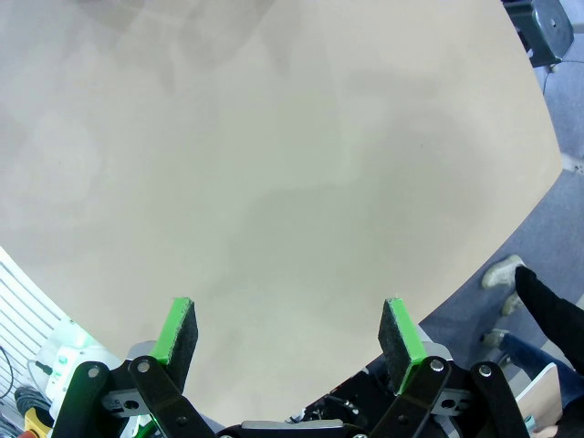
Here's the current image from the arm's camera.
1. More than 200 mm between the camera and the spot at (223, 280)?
yes
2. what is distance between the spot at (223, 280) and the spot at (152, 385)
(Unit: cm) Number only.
22.4
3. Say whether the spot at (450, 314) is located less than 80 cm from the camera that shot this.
no
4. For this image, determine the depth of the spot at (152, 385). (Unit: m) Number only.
0.078
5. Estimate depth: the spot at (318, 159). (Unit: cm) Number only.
28.1
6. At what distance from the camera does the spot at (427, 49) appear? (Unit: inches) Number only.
10.5
